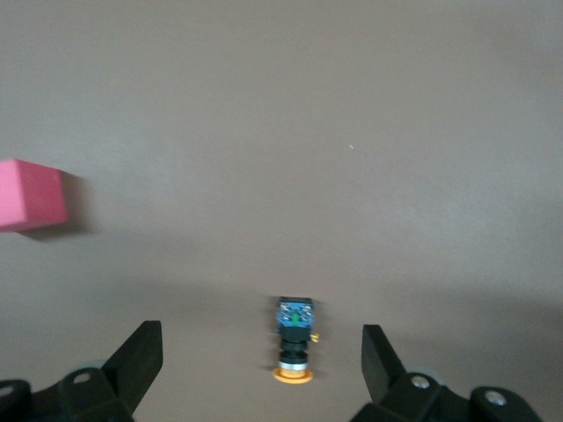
Distance, the spot at column 542, row 294 to the button at column 295, row 347? A rough figure will do.
=> 26 centimetres
What's the straight distance from the spot at column 217, row 159 over to the spot at column 517, row 303? A rough figure will do.
=> 35 centimetres
Estimate how far the spot at column 174, row 301 lies from the spot at column 399, row 304 in the physical scene. A rough figure will do.
=> 24 centimetres
How far do you reckon the spot at column 338, row 407 is from the spot at column 491, row 96? A rough figure will do.
=> 37 centimetres
From where this photo was taken, how far away is the button at column 295, row 347? A rough figure will do.
=> 33 centimetres
